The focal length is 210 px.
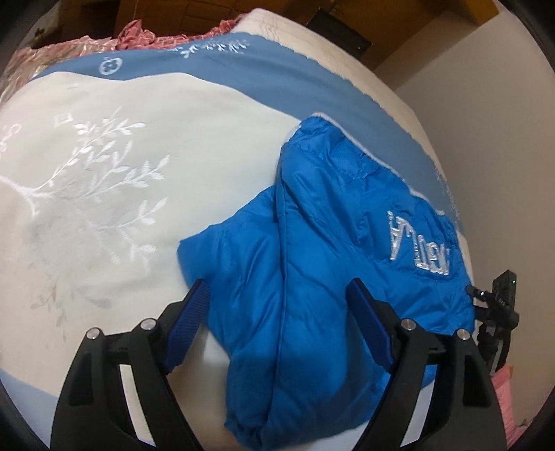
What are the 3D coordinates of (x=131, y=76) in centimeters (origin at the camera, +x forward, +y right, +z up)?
(15.0, -16.7, 17.5)

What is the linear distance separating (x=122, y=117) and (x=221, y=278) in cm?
17.0

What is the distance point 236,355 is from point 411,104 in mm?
2172

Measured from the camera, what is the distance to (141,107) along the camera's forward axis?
0.480 ft

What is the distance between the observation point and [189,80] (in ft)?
0.60

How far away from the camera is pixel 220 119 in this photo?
7.22 inches

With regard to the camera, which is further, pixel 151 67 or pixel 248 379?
pixel 151 67

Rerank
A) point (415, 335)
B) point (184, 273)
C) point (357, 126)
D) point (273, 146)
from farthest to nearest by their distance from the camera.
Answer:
point (357, 126) > point (273, 146) > point (184, 273) > point (415, 335)

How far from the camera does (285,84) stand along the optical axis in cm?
26.8

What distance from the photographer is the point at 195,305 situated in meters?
0.10

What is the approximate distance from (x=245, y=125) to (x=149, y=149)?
0.323 feet

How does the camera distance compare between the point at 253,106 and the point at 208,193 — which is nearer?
the point at 208,193

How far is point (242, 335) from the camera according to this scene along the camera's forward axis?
0.363 feet

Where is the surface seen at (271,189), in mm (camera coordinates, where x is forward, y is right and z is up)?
(170, -5, 32)

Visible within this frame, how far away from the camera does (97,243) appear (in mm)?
103

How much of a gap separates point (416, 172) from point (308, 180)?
0.43 m

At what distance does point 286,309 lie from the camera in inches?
4.65

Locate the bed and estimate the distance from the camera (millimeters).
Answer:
(104, 166), 117 millimeters
